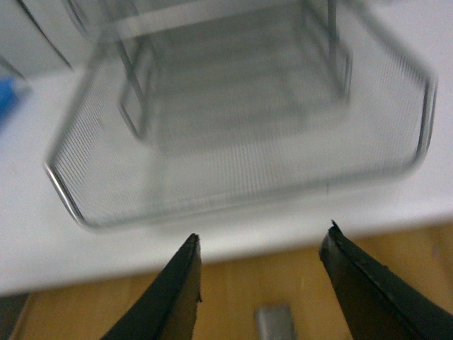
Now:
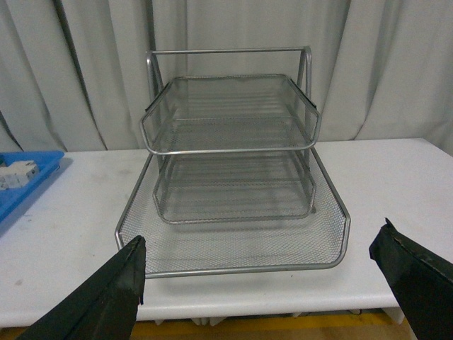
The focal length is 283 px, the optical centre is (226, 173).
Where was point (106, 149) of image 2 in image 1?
[69, 65]
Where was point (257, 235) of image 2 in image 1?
[273, 141]
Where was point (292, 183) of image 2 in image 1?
[312, 67]
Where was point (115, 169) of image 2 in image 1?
hidden
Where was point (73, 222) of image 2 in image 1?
[38, 162]
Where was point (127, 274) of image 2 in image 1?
on the gripper
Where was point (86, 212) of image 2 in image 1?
hidden
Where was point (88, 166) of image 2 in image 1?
[50, 92]
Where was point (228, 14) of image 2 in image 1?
out of view
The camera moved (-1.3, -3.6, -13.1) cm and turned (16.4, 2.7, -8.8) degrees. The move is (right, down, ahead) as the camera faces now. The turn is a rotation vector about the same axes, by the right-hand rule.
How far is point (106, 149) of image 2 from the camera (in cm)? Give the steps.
Match in image 1: (69, 65)
Lens distortion: small
Without the rotation = (69, 65) rotated by (-16.4, -2.7, 8.8) degrees = (75, 127)
Parallax in x = 75 - 106 = -31 px
Pixels from centre = 75 - 226 = -151 px
Depth = (focal length · move right - pixels from centre · move ahead) / parallax = (283 · (-1.3) - (-151) · (-13.1)) / (-31) = (-367.9 - 1978.1) / (-31) = -2346 / (-31) = 75.7 cm
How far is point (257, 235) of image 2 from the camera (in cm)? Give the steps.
Match in image 1: (273, 141)
Lens distortion: small
Without the rotation = (273, 141) rotated by (-16.4, -2.7, 8.8) degrees = (258, 229)
Parallax in y = 229 - 235 = -6 px, too small to triangulate
Estimated depth ≈ 47.4 cm
